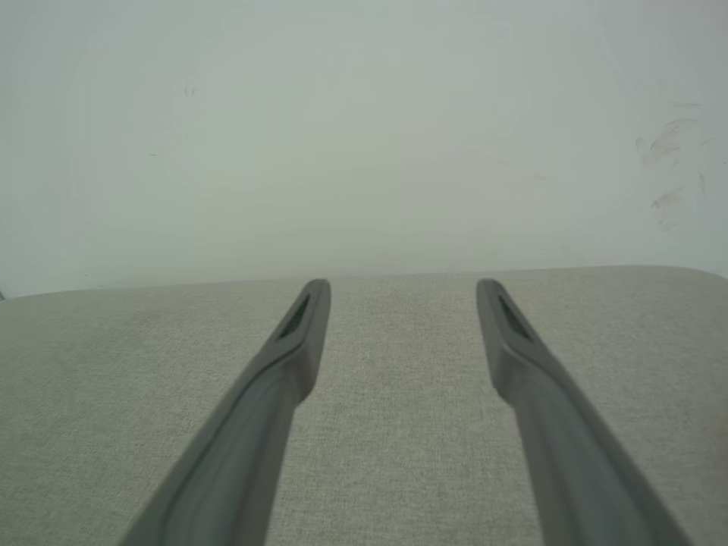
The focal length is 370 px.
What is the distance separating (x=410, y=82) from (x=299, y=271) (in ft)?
1.250

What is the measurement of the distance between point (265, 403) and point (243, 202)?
65.0cm

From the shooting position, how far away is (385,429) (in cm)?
25.6

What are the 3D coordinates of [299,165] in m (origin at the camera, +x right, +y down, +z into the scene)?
(-0.105, -0.178, 0.625)

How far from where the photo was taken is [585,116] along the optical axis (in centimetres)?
51.2

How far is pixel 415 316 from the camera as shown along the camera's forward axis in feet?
1.229

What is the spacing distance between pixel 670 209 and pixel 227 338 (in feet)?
2.195

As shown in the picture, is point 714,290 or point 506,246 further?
point 506,246

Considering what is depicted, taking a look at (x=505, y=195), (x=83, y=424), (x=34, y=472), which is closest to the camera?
(x=34, y=472)

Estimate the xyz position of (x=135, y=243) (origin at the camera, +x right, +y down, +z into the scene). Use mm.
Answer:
(-446, -59, 762)

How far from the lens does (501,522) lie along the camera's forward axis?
0.635 feet

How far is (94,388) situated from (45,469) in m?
0.082

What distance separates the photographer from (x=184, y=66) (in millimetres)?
592

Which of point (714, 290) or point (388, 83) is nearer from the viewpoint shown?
point (714, 290)

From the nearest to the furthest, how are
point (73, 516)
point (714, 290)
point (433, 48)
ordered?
1. point (73, 516)
2. point (714, 290)
3. point (433, 48)

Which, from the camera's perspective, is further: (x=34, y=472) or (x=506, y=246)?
(x=506, y=246)

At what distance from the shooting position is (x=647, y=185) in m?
0.535

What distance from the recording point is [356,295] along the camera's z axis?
17.10 inches

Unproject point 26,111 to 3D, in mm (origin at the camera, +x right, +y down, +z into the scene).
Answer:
(-592, -285, 675)

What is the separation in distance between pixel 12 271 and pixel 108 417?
2.674ft

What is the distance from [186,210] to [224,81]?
9.54 inches

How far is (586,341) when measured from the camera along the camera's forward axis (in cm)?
30.4

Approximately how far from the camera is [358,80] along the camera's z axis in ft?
1.811
